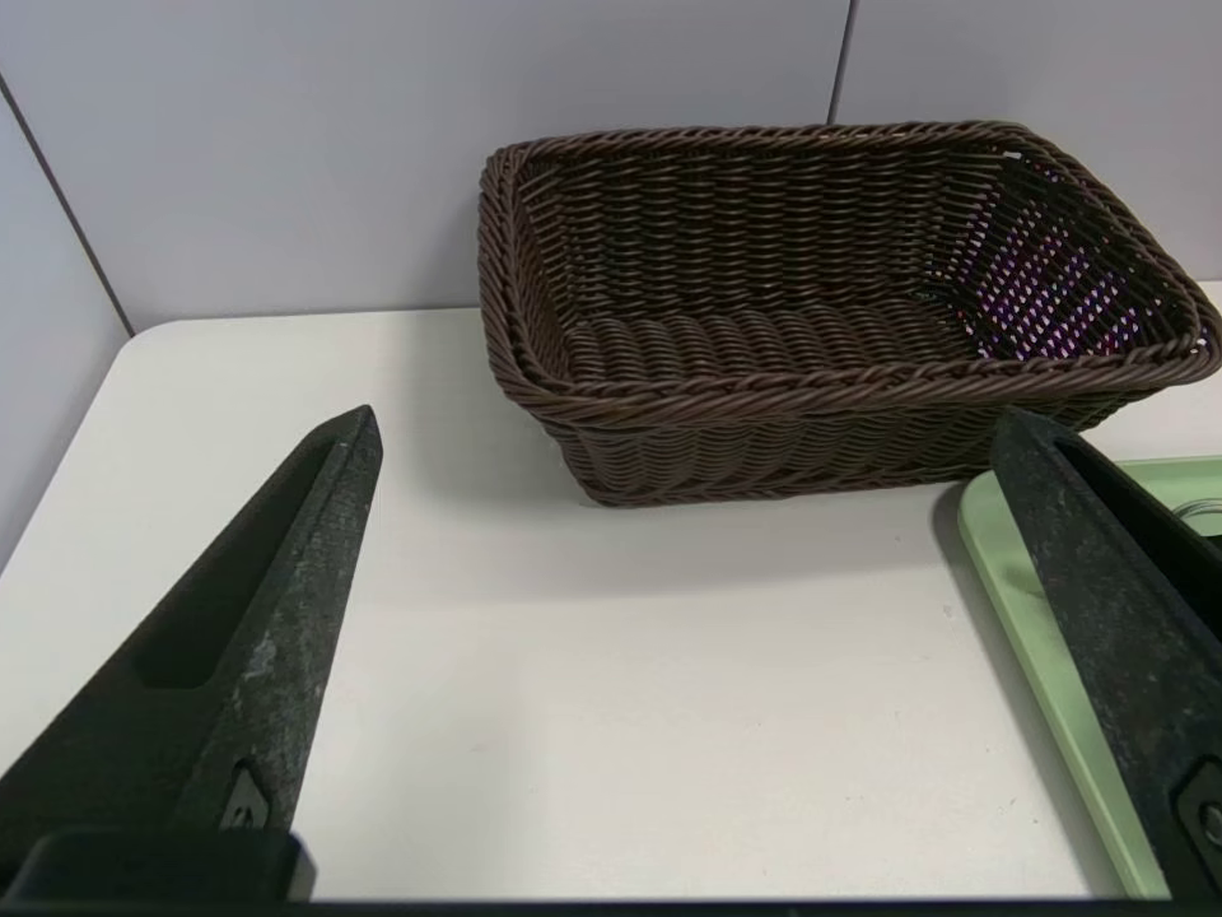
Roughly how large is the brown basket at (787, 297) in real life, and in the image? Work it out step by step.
Real size ≈ 29.8 cm
Edges: (485, 326), (1194, 284)
Size in the image = √((1194 - 485)² + (326 - 284)²) = 710 px
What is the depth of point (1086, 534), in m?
0.095
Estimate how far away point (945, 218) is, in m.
0.460
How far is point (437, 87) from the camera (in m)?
0.403
